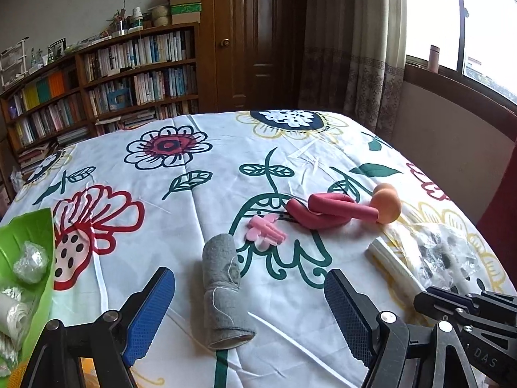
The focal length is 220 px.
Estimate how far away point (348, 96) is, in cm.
122.2
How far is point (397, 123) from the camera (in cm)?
105.2
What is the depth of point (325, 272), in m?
0.18
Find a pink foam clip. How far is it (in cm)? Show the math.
Position in the image: (262, 227)
Edge pixels: (248, 224), (280, 230)
Size in pixels = sqrt((280 - 248)^2 + (230 - 224)^2) = 33 px
True size: about 3.2 cm
Depth = focal length * true size / size in pixels = 220 * 3.2 / 33 = 21.3 cm
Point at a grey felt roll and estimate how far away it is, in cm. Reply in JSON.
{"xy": [228, 321], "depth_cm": 12.8}
